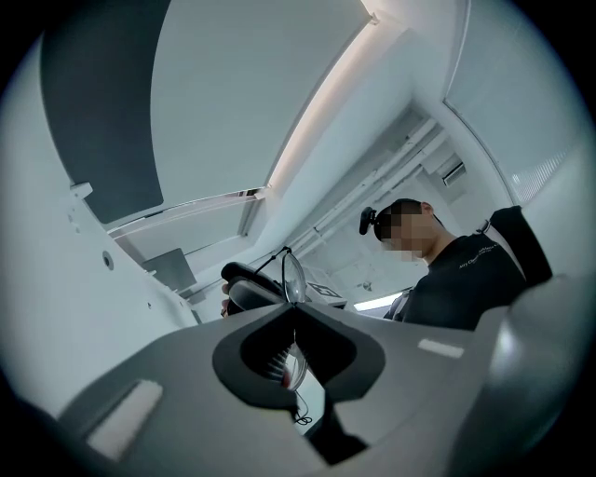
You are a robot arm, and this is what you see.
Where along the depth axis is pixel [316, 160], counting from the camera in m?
0.93 m
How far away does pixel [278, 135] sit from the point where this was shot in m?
0.72 m
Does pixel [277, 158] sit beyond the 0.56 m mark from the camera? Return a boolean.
True
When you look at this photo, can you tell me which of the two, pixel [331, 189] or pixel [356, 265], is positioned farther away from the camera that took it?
Pixel [356, 265]
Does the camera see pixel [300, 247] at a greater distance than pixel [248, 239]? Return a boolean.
True
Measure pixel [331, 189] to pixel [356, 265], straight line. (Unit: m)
1.37 m
